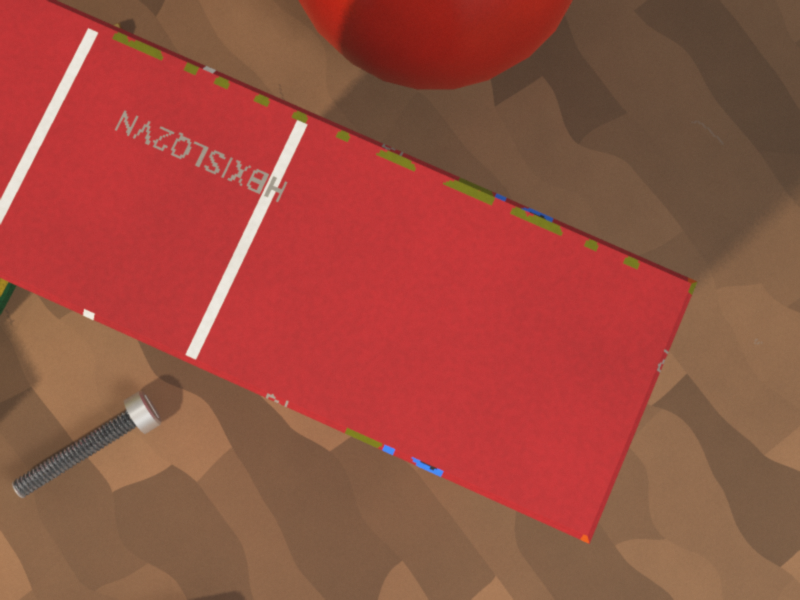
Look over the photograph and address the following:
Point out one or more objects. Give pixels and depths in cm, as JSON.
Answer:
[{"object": "box", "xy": [325, 267], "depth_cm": 14.0}]

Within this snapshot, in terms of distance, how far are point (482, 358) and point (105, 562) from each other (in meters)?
0.20

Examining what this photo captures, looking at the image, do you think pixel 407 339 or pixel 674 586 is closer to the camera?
pixel 407 339

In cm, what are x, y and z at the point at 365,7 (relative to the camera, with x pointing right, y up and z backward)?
(-0.9, 7.3, -26.5)

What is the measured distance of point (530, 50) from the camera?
0.938ft

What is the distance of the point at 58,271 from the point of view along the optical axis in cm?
13.9

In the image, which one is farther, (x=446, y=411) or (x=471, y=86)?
(x=471, y=86)

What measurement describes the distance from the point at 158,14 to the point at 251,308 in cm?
21.3

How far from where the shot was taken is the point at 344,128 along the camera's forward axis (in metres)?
0.14

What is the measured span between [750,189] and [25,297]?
218mm

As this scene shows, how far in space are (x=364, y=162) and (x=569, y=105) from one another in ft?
0.64

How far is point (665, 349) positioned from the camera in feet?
0.46

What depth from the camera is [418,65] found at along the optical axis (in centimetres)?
27.6

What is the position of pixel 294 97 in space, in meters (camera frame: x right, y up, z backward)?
(-0.032, 0.061, -0.323)

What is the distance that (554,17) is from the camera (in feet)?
0.92

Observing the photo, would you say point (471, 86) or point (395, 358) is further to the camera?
point (471, 86)

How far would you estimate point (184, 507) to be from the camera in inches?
12.02

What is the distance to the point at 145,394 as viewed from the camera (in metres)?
0.30
